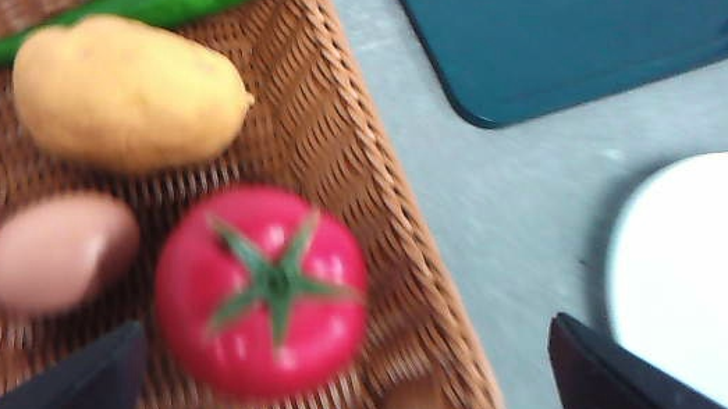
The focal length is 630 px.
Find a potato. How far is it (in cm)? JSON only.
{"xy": [128, 95], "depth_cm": 25.3}
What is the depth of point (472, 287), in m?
0.313
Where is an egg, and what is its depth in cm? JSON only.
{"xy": [59, 249], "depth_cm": 24.4}
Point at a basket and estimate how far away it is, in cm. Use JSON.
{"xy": [354, 114], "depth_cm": 27.1}
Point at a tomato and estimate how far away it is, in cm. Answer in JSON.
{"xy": [259, 288], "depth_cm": 21.8}
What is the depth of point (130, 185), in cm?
29.8
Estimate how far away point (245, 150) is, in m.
0.315
